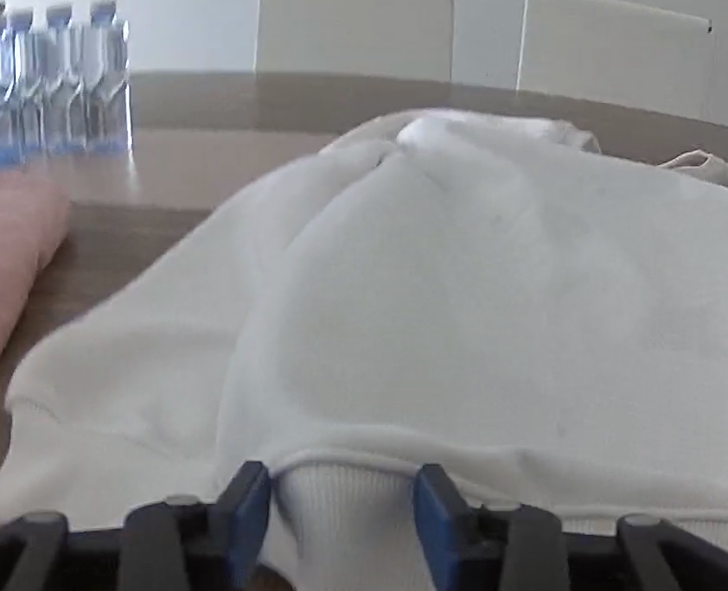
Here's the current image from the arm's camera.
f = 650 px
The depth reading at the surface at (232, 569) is 91 mm.
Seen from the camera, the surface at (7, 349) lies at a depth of 288 mm.
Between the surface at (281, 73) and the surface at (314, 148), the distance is 552 mm.
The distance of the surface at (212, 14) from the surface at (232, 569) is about 2557 mm.
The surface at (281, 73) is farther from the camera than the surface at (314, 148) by 479 mm.
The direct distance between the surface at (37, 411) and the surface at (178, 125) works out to 564 mm.
